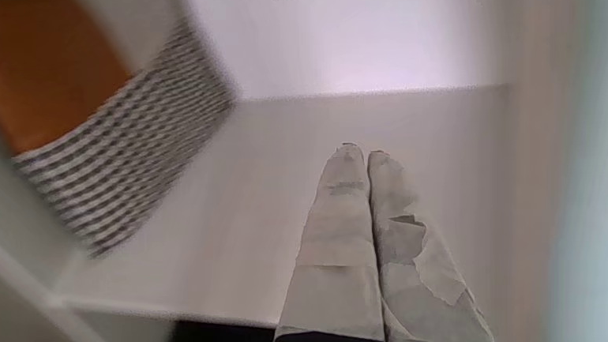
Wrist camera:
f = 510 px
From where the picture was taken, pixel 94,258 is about 82.7 centimeters away.
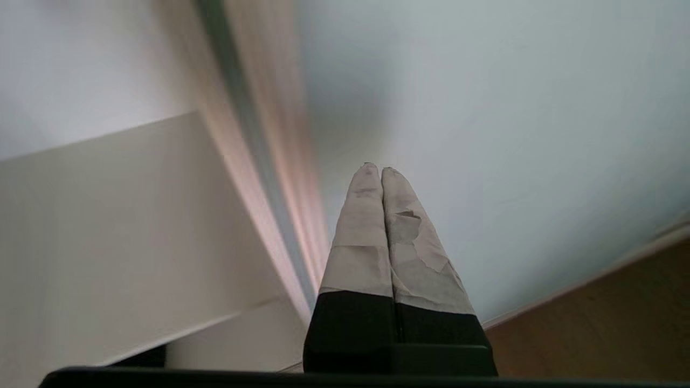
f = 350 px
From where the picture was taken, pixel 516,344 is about 104.5 centimeters away.
